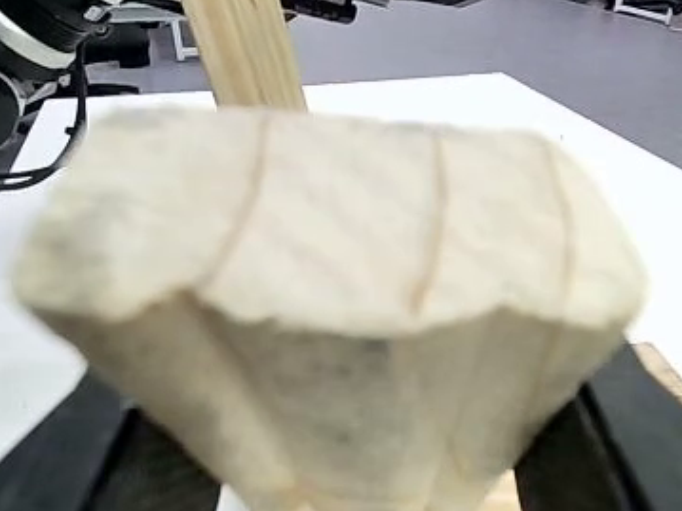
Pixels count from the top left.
1. Is the separation between the point at (656,318) and the camera under 20 centimetres? Answer in JSON.
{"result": false}
2. I need the actual distance from the point at (90,434) to the point at (274,441), not the on-screen one. Report lengths in cm. Answer in JSON.
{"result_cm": 2}
3. Work out how far the point at (274,441) is from the camera's viewpoint. Report lengths in cm. Answer in JSON.
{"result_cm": 7}
